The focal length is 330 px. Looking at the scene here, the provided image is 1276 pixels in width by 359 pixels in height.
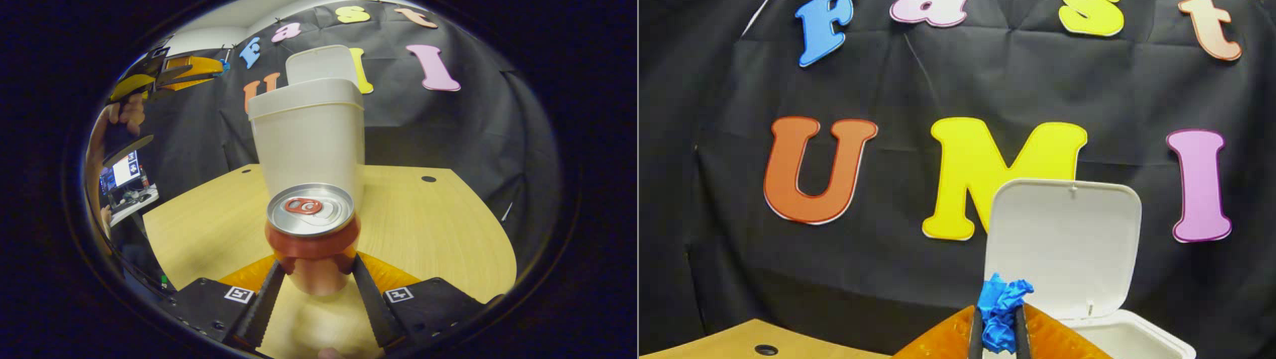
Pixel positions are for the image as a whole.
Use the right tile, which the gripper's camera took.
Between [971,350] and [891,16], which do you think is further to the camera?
[891,16]

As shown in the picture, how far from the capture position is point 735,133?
0.70 m

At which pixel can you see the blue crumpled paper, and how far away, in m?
(1002,310), 0.135 m

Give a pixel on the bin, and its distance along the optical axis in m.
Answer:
[1143, 349], 0.250 m

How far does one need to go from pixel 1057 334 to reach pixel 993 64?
688 millimetres

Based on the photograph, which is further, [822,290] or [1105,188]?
[822,290]

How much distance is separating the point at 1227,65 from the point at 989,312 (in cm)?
91.1

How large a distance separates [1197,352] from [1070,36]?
0.96m

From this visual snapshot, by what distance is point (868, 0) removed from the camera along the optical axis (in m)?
0.77

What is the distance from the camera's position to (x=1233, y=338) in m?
0.50

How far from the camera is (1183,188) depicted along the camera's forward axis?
1.849 ft

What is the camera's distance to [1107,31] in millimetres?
652

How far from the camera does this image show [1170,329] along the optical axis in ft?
1.81

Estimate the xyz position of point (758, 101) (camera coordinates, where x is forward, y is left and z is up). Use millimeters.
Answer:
(731, 549, 230)

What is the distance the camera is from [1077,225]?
1.114 feet

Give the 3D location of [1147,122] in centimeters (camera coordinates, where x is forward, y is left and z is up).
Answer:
(60.7, -41.1, 14.0)

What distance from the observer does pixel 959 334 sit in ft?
0.37

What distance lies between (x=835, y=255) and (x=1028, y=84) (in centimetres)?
59.6

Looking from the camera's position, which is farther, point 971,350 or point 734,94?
point 734,94
